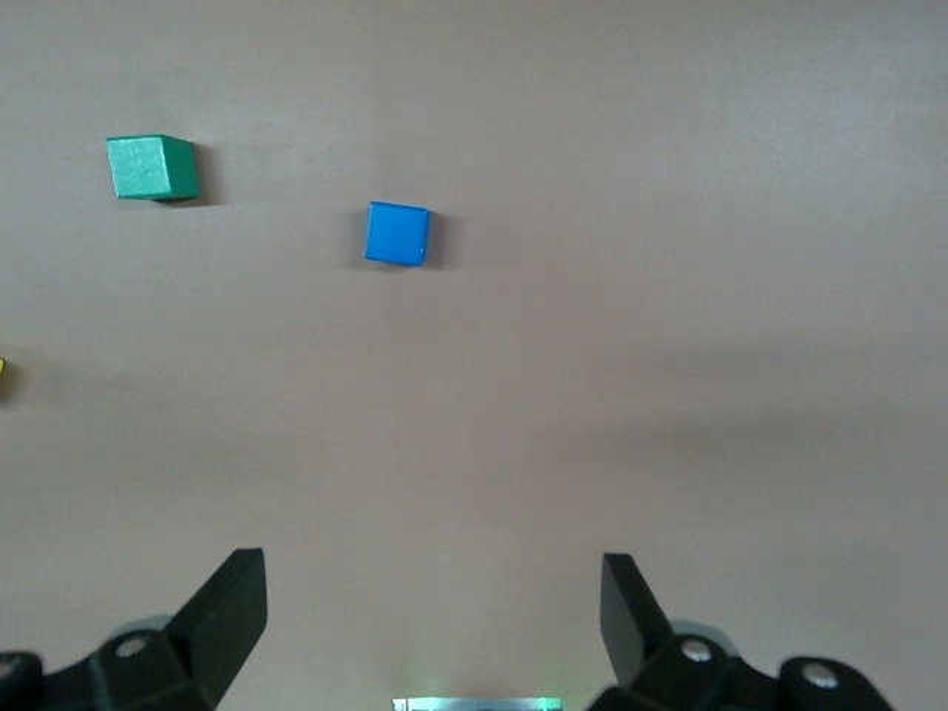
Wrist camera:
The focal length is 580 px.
Seen from behind a backlit sign showing this photo, does the blue block at x=396, y=236 appear to the right or left of the green block at x=153, y=166?
[A] right
[B] left
Answer:
B
On which side should I place a label so it sits over the green block at x=153, y=166, left or right?
[A] left
[B] right
Answer:
A
